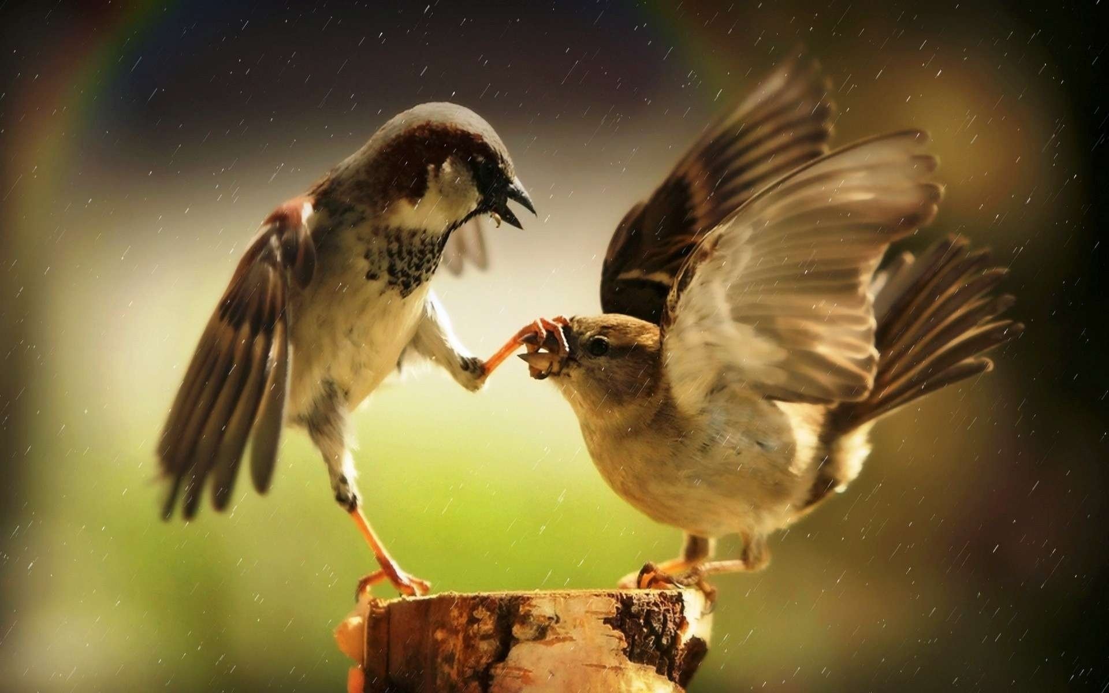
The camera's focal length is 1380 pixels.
From the camera, how far is the bird with spread wing at column 764, row 321?
26.9 cm

